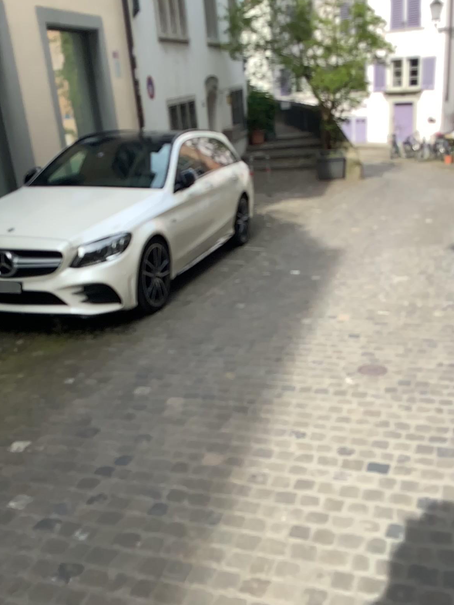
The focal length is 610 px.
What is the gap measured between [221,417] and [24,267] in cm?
217

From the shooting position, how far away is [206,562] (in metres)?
2.20

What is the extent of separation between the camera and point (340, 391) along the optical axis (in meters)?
3.45

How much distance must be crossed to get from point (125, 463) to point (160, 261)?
238 cm

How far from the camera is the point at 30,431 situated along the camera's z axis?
327 cm

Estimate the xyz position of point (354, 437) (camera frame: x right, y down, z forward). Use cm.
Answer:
(62, 65, 294)

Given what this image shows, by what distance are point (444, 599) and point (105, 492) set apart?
1.42 metres

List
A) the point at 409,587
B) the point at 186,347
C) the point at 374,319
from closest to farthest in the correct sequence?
1. the point at 409,587
2. the point at 186,347
3. the point at 374,319

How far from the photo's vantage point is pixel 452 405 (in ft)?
10.4

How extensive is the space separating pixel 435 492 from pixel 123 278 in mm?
2918

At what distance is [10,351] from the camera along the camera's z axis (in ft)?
14.9

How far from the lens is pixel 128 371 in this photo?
13.1 ft

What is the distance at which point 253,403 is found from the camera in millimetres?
3398

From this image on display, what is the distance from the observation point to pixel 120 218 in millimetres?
4949

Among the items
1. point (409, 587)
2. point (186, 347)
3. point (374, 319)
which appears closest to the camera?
point (409, 587)

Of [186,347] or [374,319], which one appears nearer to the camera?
[186,347]

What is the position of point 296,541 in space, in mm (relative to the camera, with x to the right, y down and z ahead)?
(257, 884, 2256)

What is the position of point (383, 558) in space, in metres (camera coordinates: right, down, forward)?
(0.55, 0.90, 2.13)

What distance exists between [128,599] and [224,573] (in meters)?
0.33

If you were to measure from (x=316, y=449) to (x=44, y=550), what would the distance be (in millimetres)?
1256

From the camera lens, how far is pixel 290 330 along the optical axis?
176 inches

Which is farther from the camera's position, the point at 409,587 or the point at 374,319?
the point at 374,319
